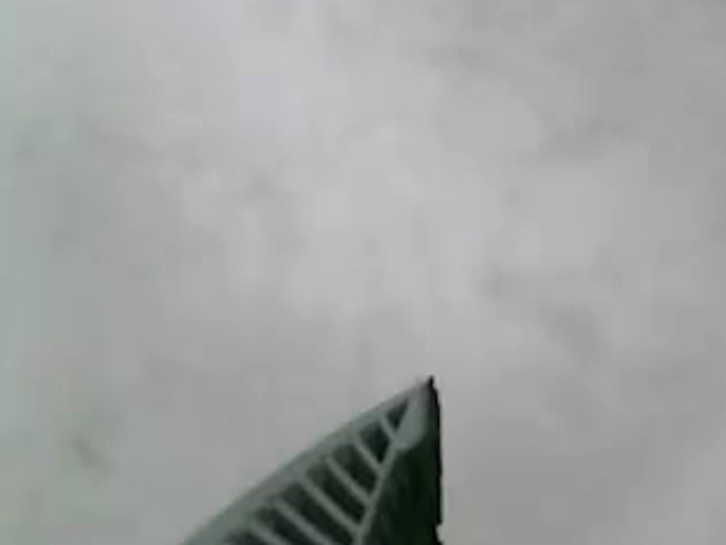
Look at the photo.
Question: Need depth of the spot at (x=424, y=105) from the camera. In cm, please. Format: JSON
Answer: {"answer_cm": 17.8}

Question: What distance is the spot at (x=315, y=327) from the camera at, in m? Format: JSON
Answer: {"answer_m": 0.178}

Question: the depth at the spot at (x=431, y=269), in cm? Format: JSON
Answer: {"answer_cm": 17.3}

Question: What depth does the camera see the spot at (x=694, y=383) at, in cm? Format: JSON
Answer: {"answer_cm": 15.5}

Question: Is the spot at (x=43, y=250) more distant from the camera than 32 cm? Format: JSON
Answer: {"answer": false}

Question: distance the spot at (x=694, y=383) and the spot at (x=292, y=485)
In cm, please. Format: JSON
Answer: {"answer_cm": 7.4}

